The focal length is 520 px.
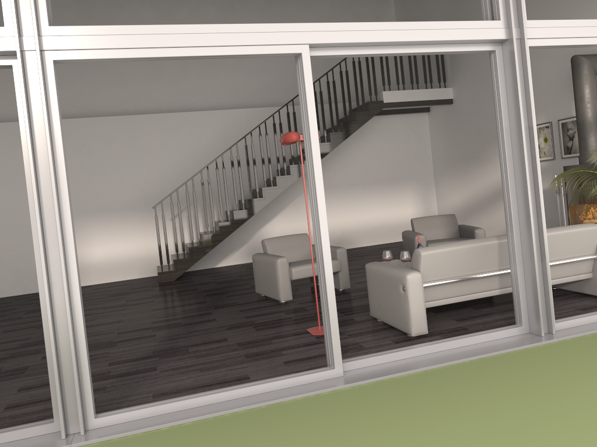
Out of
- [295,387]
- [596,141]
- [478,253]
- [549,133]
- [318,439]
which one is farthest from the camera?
[549,133]

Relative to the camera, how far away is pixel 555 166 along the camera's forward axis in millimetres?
7823

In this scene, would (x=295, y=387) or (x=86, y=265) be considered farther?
(x=86, y=265)

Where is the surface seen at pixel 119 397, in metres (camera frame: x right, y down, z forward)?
(-1.22, 1.32, 3.51)

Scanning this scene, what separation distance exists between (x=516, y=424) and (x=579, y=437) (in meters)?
0.28

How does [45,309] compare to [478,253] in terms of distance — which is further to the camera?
[478,253]

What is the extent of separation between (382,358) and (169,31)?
2557 mm

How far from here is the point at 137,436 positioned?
9.45 ft

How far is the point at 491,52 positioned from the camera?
12.8 ft

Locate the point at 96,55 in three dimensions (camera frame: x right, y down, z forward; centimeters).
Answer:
(-118, -87, 302)

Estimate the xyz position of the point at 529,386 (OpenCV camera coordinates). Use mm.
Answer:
(1341, 1064, 3004)

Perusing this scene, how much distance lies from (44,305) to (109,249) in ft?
21.9

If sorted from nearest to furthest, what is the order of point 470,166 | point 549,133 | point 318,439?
1. point 318,439
2. point 549,133
3. point 470,166

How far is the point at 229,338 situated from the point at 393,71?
898cm

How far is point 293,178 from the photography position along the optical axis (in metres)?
9.30

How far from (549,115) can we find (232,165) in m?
5.14

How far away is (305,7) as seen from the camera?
11470 mm

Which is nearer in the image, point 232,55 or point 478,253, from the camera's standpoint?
point 232,55

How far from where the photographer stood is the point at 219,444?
8.81ft

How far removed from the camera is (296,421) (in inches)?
113

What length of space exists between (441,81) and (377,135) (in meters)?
1.67

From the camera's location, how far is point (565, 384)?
2.98 m

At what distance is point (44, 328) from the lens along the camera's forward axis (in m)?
3.00
